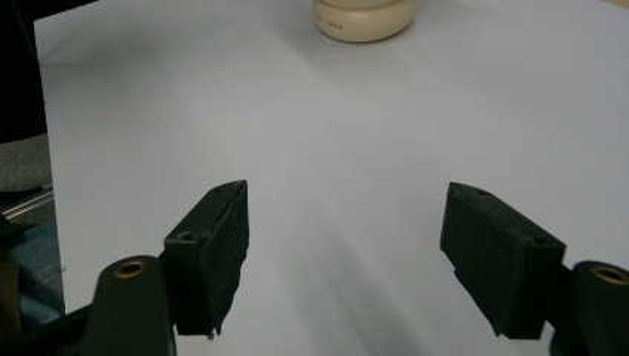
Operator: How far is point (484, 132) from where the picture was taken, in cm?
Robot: 22.7 cm or so.
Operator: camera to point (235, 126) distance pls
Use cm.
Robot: Depth: 26.3 cm.
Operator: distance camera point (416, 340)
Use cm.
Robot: Roughly 15.5 cm from the viewpoint.
